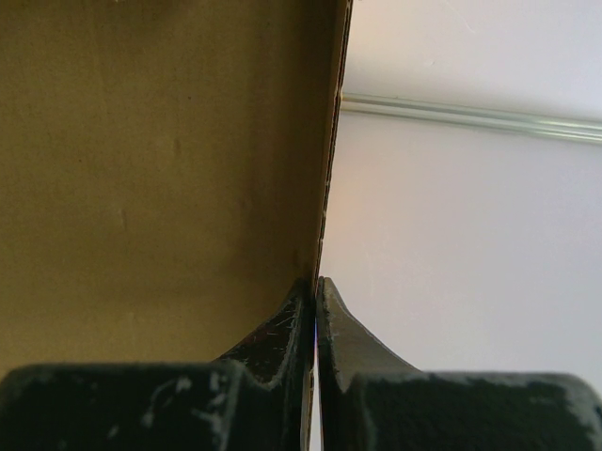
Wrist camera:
Find the depth of the thin cardboard @ (133, 169). I need it in inches. Use a full sentence.
The thin cardboard @ (133, 169) appears at a camera distance of 5.4 inches.

How far is the spot at pixel (485, 24) from me, looking through this camera? I need it in inches. Use a full sentence.
The camera sees the spot at pixel (485, 24) at a depth of 22.6 inches.

Along the optical axis, what's the offset from the spot at pixel (77, 299) to the spot at pixel (431, 262)? I need it in inches. Use a full sentence.
Along the optical axis, the spot at pixel (431, 262) is offset behind the spot at pixel (77, 299) by 20.7 inches.

